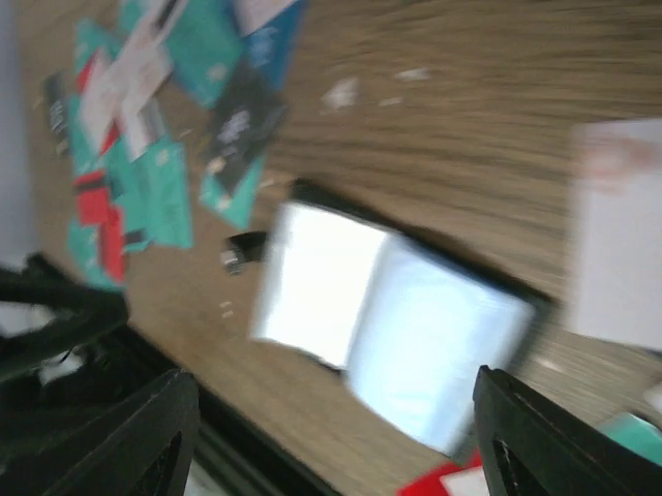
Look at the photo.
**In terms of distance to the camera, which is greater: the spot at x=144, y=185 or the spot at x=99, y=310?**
The spot at x=144, y=185.

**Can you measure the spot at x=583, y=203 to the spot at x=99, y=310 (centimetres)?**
21.1 centimeters.

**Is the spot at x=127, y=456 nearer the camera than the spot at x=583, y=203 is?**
Yes.

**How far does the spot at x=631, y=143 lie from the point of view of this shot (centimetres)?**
14.6 centimeters.

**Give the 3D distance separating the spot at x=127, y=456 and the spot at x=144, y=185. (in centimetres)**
33.3 centimeters.

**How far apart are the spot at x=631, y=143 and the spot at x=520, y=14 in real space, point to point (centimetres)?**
6.6 centimeters.

